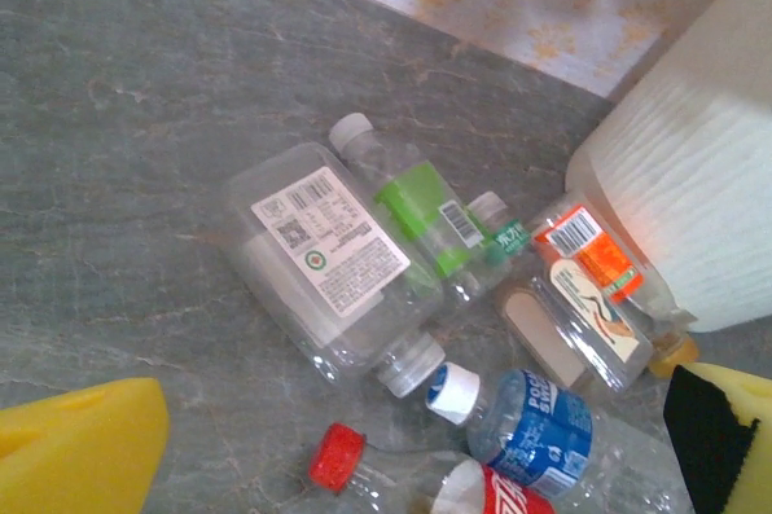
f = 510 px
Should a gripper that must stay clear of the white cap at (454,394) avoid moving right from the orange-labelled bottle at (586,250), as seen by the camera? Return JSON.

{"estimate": "no"}

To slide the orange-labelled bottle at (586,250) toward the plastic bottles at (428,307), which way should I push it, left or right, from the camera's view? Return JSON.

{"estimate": "left"}

